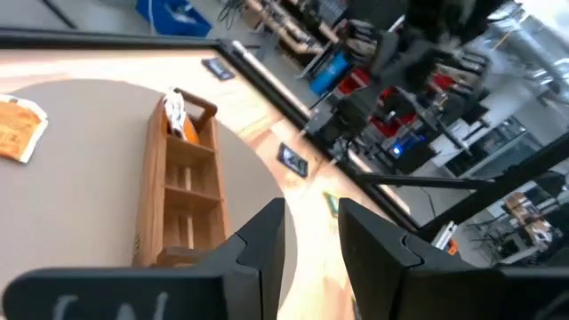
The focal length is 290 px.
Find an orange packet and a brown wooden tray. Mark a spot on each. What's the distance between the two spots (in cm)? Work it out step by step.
Orange packet: at (22, 115), depth: about 27.8 cm
Brown wooden tray: at (182, 220), depth: about 31.3 cm
Difference across the image: about 18.2 cm
Depth difference = 31.3 - 27.8 = 3.5 cm
Straight-line distance = sqrt(difference across the image^2 + depth difference^2) = sqrt(18.2^2 + 3.5^2) = 18.5 cm
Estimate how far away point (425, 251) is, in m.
0.06
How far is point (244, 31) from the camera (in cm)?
348.9
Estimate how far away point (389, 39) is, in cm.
35.4
